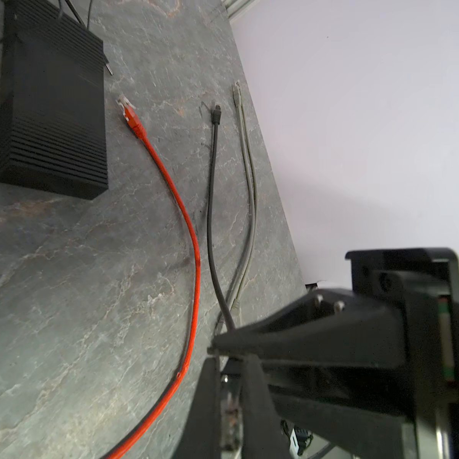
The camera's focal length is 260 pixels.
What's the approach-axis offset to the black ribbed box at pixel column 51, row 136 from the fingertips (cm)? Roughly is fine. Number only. 13
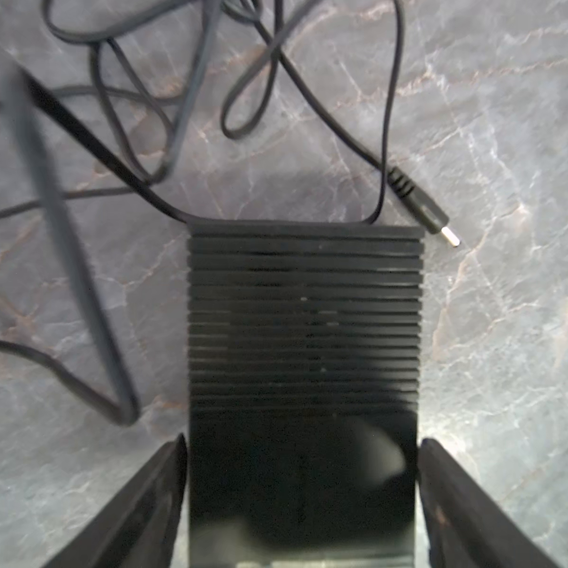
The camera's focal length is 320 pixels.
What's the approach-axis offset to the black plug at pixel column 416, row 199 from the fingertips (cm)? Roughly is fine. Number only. 5
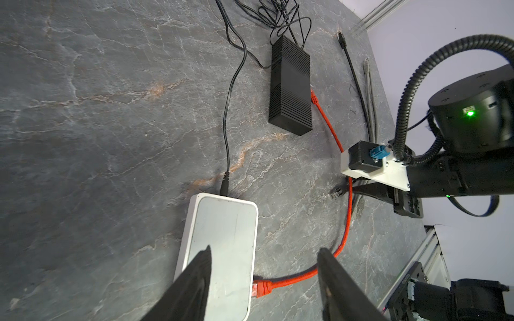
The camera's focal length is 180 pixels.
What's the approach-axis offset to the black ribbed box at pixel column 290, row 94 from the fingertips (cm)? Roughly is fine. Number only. 22
